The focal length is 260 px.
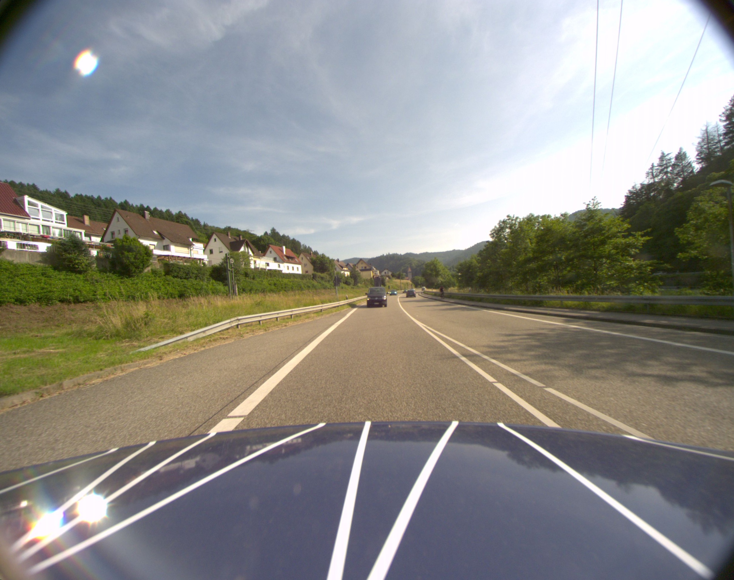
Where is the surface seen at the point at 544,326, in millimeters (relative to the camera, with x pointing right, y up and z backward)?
(7155, -1376, -10455)

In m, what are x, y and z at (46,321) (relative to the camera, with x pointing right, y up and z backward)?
(-24.07, -2.11, -19.25)

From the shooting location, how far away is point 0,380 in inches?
185

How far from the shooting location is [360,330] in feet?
36.1

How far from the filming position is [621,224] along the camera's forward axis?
1873 cm

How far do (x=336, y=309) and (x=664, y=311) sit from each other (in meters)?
17.4

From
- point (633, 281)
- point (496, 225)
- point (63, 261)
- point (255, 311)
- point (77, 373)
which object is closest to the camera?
point (77, 373)

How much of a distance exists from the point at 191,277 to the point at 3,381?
125 feet

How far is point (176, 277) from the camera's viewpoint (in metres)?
35.8

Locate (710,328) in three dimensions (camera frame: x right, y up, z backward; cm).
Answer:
(1083, -111, -816)

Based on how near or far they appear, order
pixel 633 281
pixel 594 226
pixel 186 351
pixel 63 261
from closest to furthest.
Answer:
1. pixel 186 351
2. pixel 633 281
3. pixel 594 226
4. pixel 63 261

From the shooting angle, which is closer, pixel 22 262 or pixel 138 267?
pixel 22 262

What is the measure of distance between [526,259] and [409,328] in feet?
55.8

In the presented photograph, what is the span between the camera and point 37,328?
59.7 feet

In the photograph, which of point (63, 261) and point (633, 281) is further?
point (63, 261)

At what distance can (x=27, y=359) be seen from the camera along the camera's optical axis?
6.04 m

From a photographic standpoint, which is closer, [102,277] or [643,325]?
[643,325]

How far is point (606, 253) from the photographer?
17300 mm

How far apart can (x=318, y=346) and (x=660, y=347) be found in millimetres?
9193

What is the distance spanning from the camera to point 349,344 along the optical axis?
8.11m

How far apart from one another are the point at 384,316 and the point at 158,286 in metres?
29.8

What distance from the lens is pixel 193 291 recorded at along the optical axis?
3424 cm

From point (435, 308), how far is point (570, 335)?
1268 centimetres
